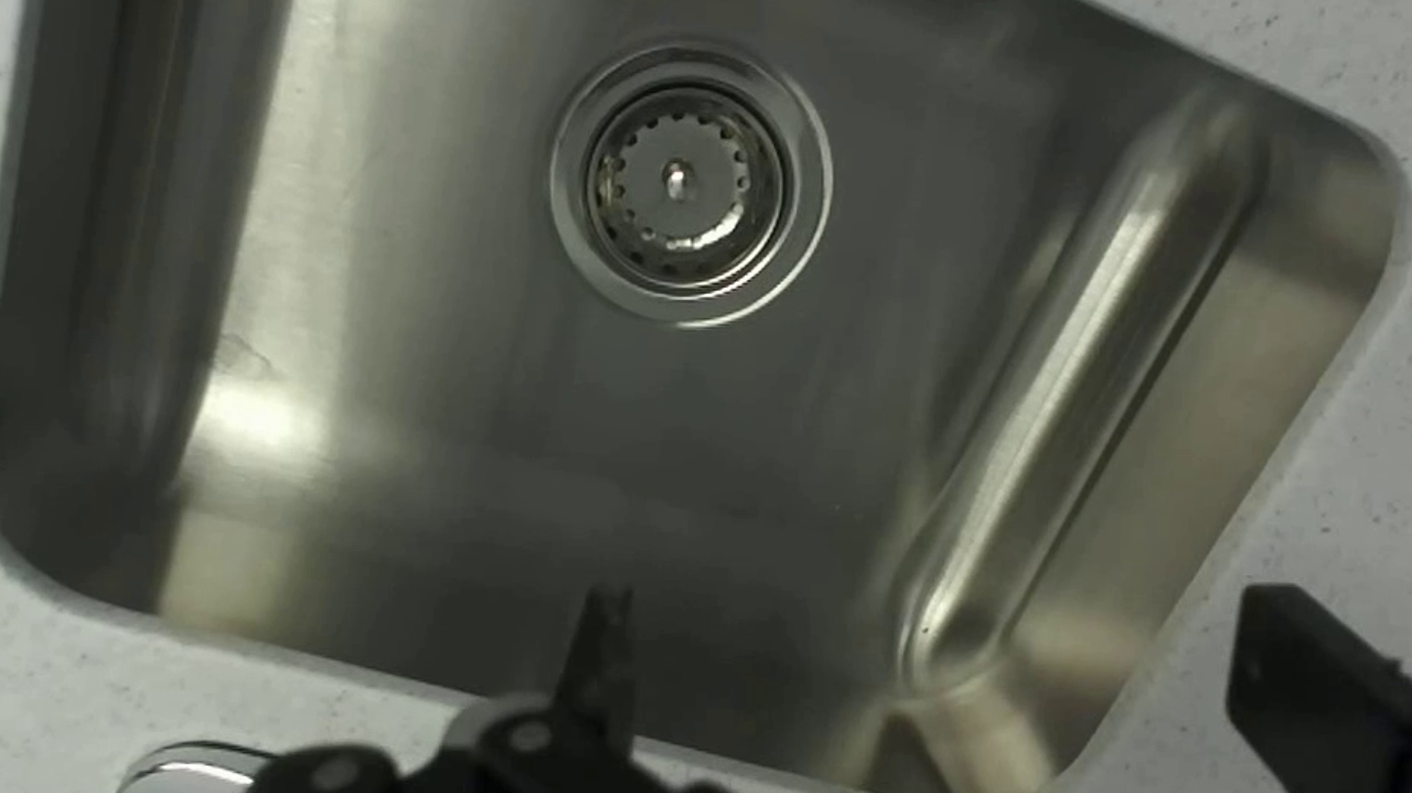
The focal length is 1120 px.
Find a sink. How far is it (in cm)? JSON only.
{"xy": [419, 387], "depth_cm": 49.0}
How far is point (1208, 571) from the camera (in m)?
0.381
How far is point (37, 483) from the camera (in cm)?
36.4
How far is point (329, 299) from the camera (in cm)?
46.8
